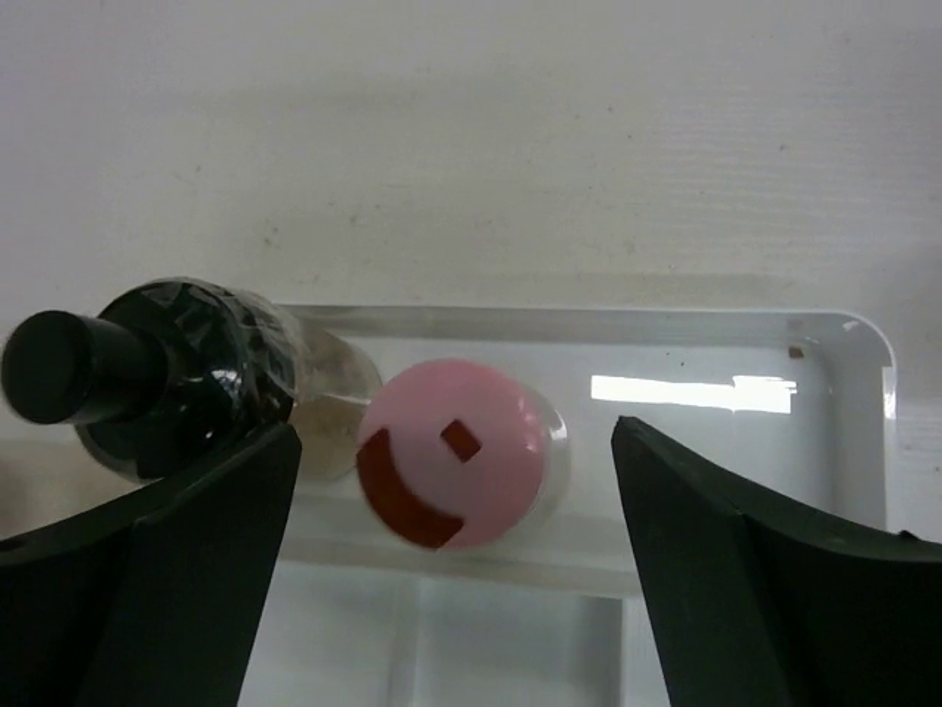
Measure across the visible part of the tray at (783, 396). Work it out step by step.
Physical size ≈ 10.9 cm
Edges: (587, 593), (591, 311)
Size in pixels = √((591 - 587)² + (593 - 311)²) = 282 px
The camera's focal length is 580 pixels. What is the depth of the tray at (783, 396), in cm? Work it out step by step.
Depth = focal length · physical size / size in pixels = 580 · 10.9 / 282 = 22.4 cm
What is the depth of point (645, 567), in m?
0.12
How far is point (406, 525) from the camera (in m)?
0.14
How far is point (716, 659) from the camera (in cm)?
8.6
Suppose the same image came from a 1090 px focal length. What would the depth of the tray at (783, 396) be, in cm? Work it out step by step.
Depth = focal length · physical size / size in pixels = 1090 · 10.9 / 282 = 42.1 cm
